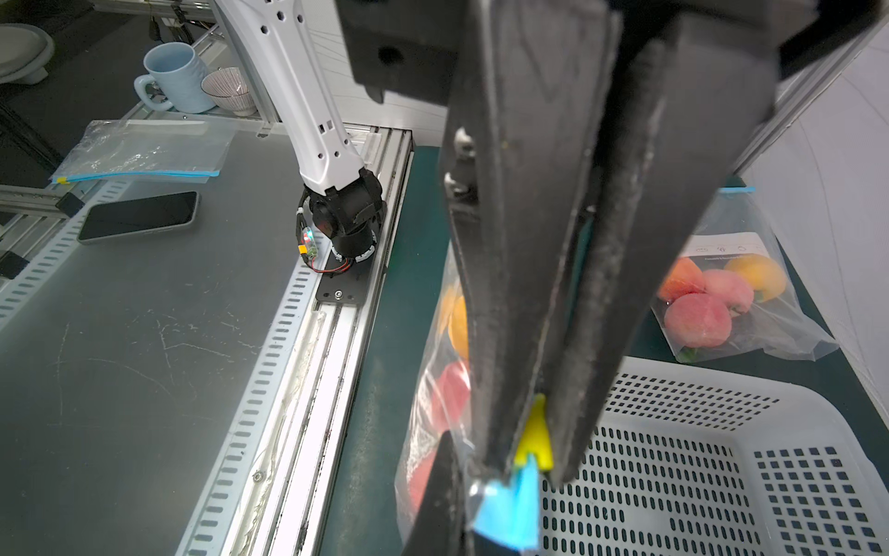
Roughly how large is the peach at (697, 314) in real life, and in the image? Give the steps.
Real span ≈ 7.1 cm
Edges: (697, 293), (697, 347)
Apparent span = 347 - 293 = 54 px
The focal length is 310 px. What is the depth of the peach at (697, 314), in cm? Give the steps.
Distance = focal length · real span / apparent span = 310 · 7.1 / 54 = 40.8 cm
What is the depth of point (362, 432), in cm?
38.6
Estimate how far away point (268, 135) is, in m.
0.664
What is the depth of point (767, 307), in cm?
44.7
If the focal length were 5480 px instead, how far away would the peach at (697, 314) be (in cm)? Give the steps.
Distance = focal length · real span / apparent span = 5480 · 7.1 / 54 = 720.5 cm
